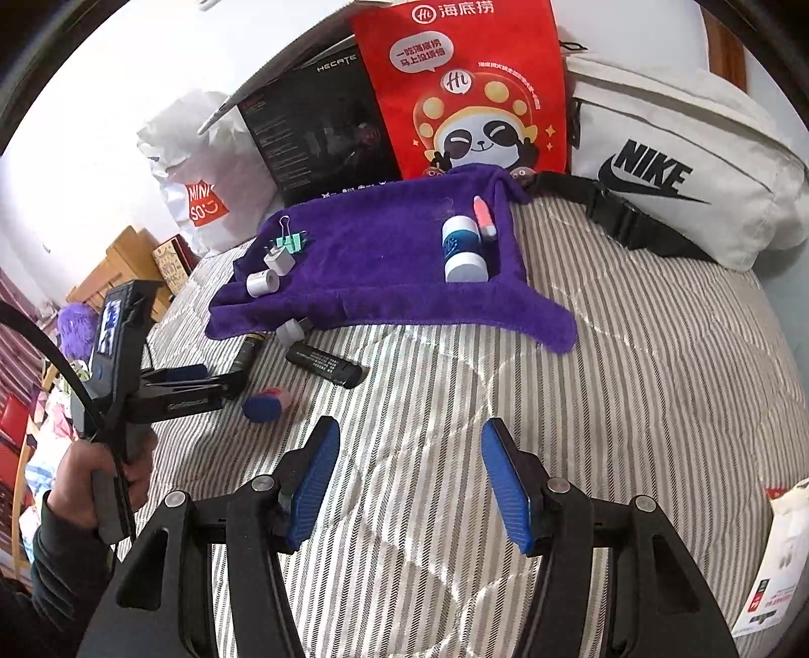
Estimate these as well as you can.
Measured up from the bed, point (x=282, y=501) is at 126mm.
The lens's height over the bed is 197mm.
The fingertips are 75mm off the bed.
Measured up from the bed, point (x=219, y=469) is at 0mm.
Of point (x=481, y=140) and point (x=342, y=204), point (x=481, y=140) is higher.
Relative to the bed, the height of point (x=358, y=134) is 109mm.
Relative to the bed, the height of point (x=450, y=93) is 143mm.
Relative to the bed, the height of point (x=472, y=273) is 30mm.
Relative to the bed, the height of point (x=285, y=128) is 157mm.
